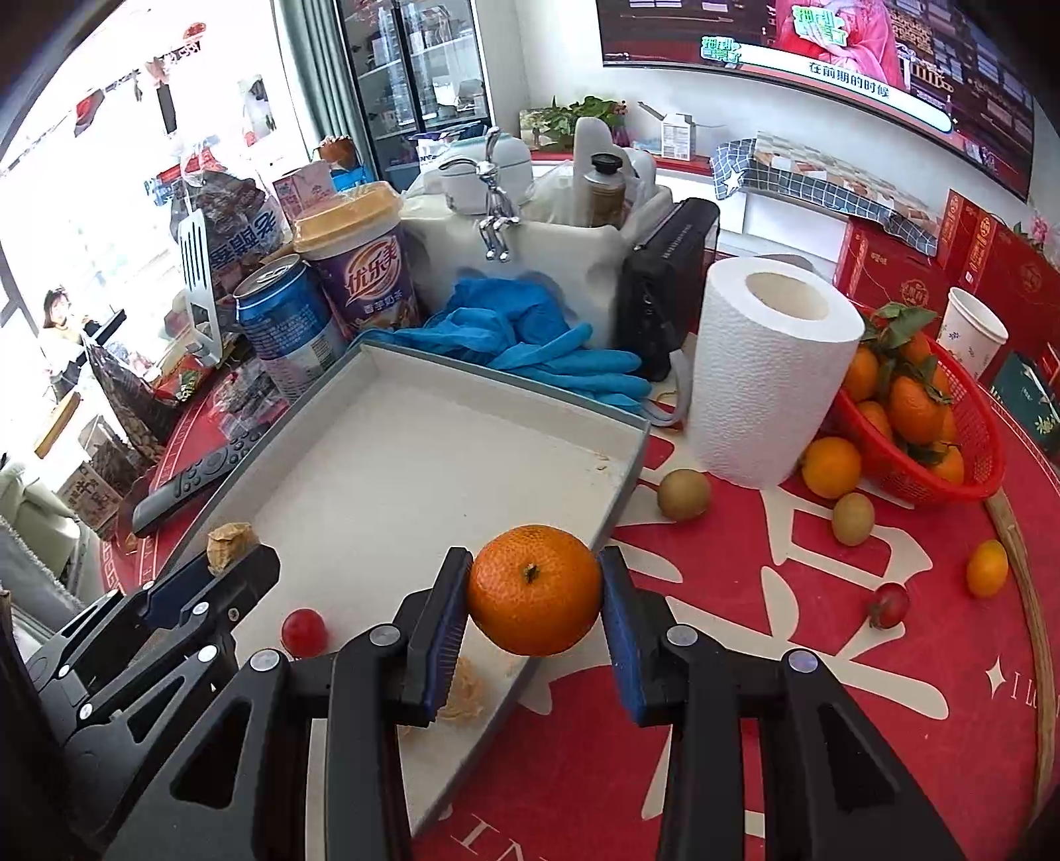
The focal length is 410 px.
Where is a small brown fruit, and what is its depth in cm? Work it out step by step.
Location: (682, 495)
Edge pixels: (684, 469), (684, 520)
Size in pixels = 520 − 469 = 51 px
True size ≈ 2.4 cm
Distance = focal length × true size / size in pixels = 410 × 2.4 / 51 = 19.3 cm
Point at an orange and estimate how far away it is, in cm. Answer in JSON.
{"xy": [535, 584], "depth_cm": 9.7}
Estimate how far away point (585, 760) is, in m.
0.130
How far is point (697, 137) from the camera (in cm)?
117.7
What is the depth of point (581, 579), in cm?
10.0
